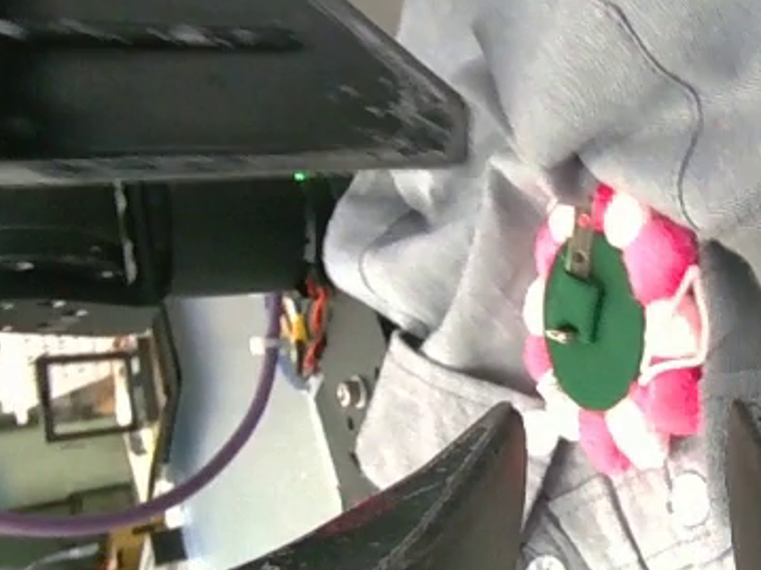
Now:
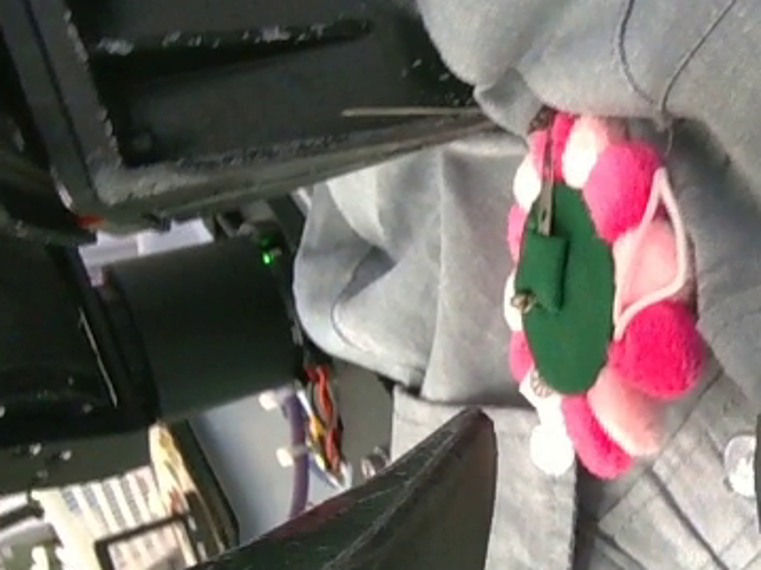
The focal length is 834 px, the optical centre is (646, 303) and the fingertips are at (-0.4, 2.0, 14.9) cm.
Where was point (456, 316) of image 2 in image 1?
[470, 301]
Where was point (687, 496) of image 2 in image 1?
[631, 505]
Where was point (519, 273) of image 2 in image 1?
[550, 295]
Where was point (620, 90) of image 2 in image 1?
[671, 208]
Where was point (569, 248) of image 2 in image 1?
[604, 296]
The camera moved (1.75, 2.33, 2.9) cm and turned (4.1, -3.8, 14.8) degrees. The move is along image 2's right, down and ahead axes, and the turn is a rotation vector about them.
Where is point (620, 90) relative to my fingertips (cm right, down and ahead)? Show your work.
In image 1: (671, 208)
Lens distortion: small
With the camera's turn undone = (671, 208) rotated by (-4.1, 3.8, -14.8) degrees = (708, 257)
Parallax in y = 257 - 90 = 167 px
Pixels from centre = 257 - 303 = -46 px
Depth = (focal length · move down - pixels from centre · move ahead) / parallax = (834 · 2.33 - (-46) · 2.9) / 167 = (1943.22 - (-133.4)) / 167 = 2076.62 / 167 = 12.4 cm
Right of the camera = (x - centre x) · depth / focal length = (620 - 646) · 12.4 / 834 = -0.4 cm
Down from the camera = (y - centre y) · depth / focal length = (90 - 303) · 12.4 / 834 = -3.2 cm
From the fingertips = (right, down, depth) - fingertips = (-0.4, -3.2, 12.4) - (-0.4, 2.0, 14.9) = (0.0, -5.2, -2.5) cm
Would closing now pinch that exact spot? no
